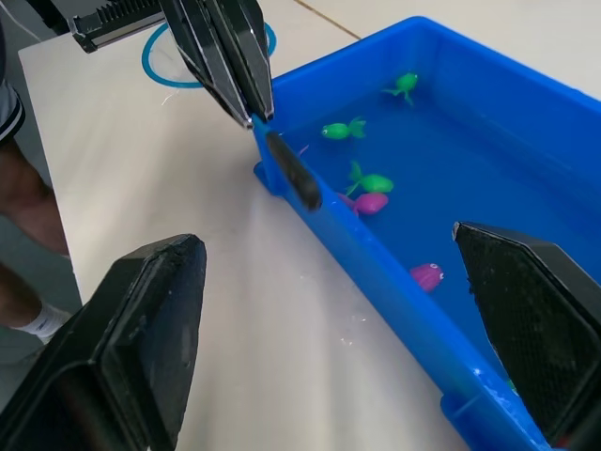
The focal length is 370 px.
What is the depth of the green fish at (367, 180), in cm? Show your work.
Real size ≈ 3.3 cm
Edges: (349, 178), (393, 184)
Apparent size = sqrt((393 - 349)^2 + (184 - 178)^2) = 44 px
Distance = focal length * real size / apparent size = 370 * 3.3 / 44 = 27.8 cm
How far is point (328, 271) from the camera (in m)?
0.255
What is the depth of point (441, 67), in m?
0.298
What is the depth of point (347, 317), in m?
0.234
